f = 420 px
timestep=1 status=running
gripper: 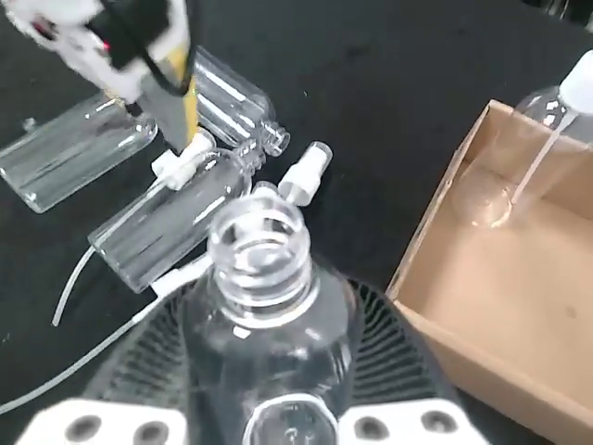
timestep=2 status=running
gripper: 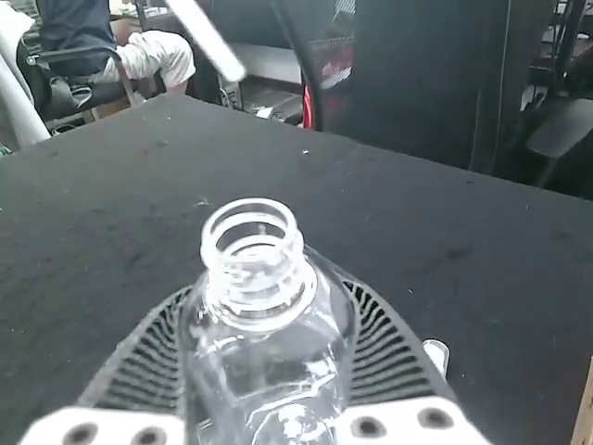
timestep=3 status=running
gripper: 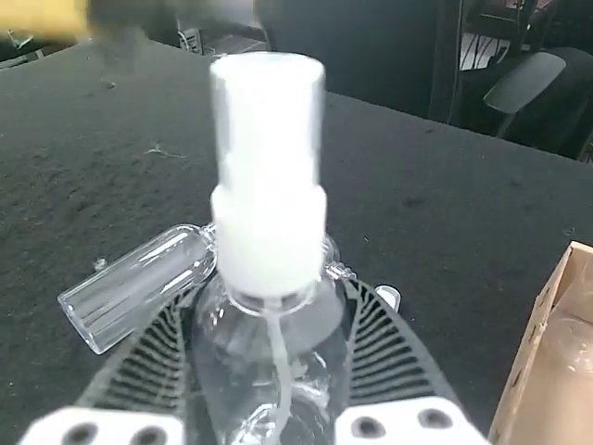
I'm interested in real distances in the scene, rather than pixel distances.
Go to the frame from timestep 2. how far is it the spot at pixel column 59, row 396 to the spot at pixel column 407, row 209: 30.8cm
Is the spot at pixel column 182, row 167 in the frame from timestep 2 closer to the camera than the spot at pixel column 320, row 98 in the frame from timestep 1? no
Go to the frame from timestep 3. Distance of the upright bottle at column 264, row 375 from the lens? 10.7cm
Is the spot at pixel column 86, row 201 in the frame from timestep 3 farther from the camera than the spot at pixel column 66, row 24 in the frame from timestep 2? no
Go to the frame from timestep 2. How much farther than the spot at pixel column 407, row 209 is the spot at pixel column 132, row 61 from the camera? 89.8cm
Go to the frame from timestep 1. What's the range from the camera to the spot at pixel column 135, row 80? 18.4cm
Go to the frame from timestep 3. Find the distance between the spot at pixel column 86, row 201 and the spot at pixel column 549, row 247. 37.2cm
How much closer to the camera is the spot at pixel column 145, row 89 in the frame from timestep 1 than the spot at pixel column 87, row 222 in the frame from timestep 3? 15.6cm
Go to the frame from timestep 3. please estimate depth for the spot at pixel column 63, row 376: 24.7cm
